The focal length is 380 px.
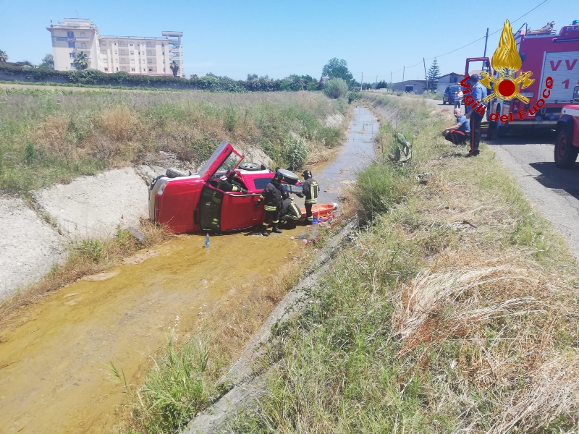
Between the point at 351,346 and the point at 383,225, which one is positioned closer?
the point at 351,346

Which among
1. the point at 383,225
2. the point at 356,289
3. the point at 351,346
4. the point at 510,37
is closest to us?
the point at 351,346

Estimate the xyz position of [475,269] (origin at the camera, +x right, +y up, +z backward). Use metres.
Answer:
(1.84, -0.52, -3.79)

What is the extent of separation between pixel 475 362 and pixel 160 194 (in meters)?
6.92

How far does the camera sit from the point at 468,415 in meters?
2.61

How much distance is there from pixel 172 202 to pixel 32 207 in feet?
8.75

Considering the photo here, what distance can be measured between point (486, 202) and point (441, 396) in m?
3.88

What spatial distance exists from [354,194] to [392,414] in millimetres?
5863

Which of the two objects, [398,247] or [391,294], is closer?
[391,294]

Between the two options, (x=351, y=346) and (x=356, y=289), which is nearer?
(x=351, y=346)

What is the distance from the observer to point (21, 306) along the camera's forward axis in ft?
20.0

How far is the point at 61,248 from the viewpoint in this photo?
24.0 ft

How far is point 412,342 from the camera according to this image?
322 centimetres

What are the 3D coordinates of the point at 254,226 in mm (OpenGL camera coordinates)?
(-894, -249, -9742)

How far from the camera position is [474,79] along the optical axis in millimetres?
9227

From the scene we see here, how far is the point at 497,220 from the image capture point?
5.17 m

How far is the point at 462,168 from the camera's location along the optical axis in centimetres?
803

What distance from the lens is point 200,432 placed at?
3.12 metres

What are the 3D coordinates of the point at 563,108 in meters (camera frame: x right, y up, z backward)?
(6.29, 2.49, -8.78)

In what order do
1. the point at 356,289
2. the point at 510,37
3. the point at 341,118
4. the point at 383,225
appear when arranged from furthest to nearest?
the point at 341,118 > the point at 510,37 > the point at 383,225 > the point at 356,289

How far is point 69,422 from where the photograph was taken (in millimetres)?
4125

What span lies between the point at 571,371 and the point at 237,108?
1645 cm

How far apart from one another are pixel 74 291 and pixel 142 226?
232 cm
